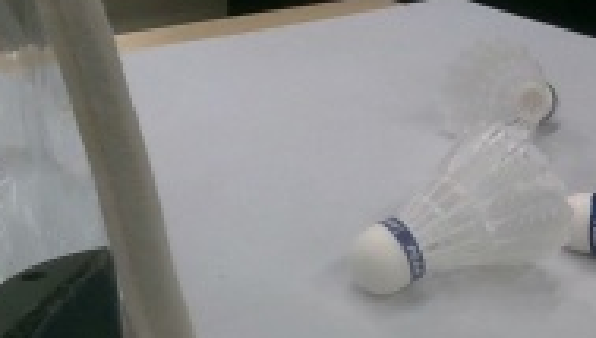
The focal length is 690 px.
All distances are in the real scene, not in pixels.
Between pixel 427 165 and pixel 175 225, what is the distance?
138mm

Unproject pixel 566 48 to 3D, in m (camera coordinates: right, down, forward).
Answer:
(0.228, -0.102, 0.569)

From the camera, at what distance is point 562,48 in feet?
1.866

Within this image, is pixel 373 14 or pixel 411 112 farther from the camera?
pixel 373 14

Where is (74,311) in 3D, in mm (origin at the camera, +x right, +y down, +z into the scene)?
(-25, 16, 80)

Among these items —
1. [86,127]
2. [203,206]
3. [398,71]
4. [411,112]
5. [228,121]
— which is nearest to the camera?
[86,127]

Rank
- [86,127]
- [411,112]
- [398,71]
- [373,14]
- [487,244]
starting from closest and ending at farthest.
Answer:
[86,127], [487,244], [411,112], [398,71], [373,14]

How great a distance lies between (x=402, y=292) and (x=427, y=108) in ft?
0.649

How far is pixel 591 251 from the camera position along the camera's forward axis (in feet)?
0.918

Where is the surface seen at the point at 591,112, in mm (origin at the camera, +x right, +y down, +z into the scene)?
(197, -38, 444)

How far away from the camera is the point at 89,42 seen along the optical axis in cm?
10.9

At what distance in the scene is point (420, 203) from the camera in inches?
9.96

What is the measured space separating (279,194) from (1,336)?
255 mm

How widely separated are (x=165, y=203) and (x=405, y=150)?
0.446ft

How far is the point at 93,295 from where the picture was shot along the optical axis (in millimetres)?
85

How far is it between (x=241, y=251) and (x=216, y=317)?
0.143 ft

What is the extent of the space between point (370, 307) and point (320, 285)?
2.3 cm

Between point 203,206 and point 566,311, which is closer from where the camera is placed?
point 566,311

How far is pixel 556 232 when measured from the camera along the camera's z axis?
24.8 cm

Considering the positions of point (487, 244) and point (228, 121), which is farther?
point (228, 121)

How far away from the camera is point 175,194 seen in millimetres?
320

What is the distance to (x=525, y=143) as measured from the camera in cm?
24.9

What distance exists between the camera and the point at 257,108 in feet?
1.362
